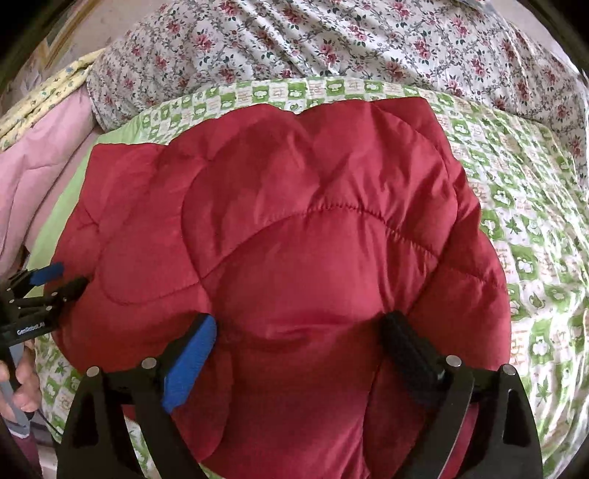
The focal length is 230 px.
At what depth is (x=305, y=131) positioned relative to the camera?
0.128 meters

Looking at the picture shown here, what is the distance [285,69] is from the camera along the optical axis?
37.7cm

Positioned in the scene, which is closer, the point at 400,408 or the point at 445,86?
the point at 400,408

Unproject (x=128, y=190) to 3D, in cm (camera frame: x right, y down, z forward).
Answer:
(-17.4, -6.3, 17.7)

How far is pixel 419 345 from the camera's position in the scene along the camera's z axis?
7.3 cm

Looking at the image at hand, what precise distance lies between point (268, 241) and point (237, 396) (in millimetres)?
75

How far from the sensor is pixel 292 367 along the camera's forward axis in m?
0.088

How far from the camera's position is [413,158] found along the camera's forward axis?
122mm

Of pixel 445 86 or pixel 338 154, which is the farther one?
pixel 445 86

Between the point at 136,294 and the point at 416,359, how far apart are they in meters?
0.140

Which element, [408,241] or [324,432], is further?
[408,241]

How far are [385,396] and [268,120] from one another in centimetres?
19.8

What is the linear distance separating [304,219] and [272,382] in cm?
7.8

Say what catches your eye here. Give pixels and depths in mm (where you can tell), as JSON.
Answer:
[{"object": "patterned sheet", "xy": [522, 240]}, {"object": "garment", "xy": [294, 220], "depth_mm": 110}]

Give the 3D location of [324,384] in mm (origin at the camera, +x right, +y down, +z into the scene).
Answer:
(11, 56, 84)

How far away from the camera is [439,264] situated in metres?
0.103

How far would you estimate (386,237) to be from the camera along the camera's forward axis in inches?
4.13

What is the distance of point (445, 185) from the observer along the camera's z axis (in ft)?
0.384
